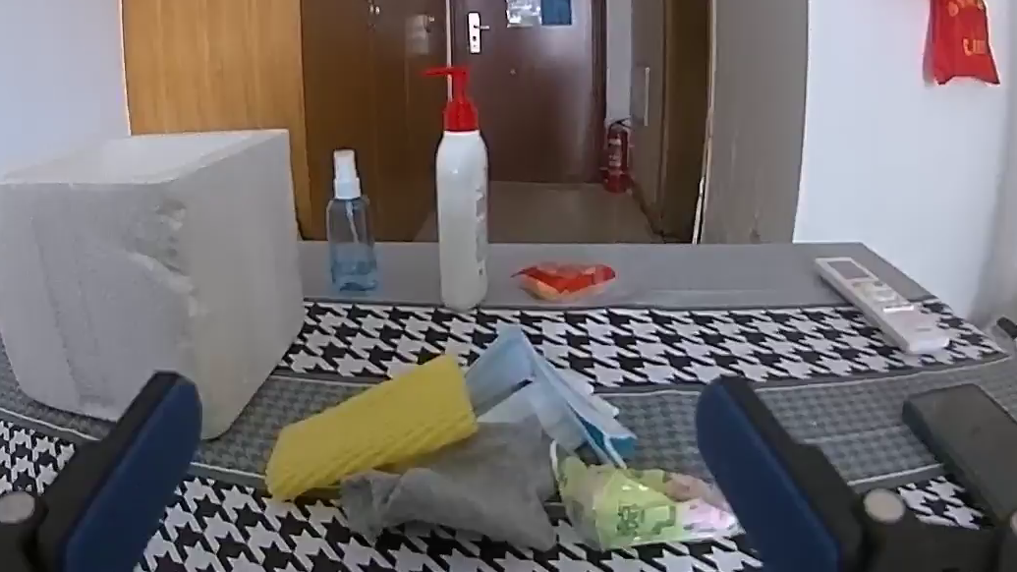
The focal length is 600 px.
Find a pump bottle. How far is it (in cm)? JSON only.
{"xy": [462, 215], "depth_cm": 48.3}
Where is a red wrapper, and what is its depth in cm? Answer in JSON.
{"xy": [565, 279], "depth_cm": 50.5}
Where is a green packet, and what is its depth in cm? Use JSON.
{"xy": [629, 510], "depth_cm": 22.5}
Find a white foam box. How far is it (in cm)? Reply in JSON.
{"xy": [142, 264], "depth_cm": 29.2}
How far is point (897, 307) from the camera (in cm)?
40.1
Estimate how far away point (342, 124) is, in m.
1.86
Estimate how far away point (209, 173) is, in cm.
32.0
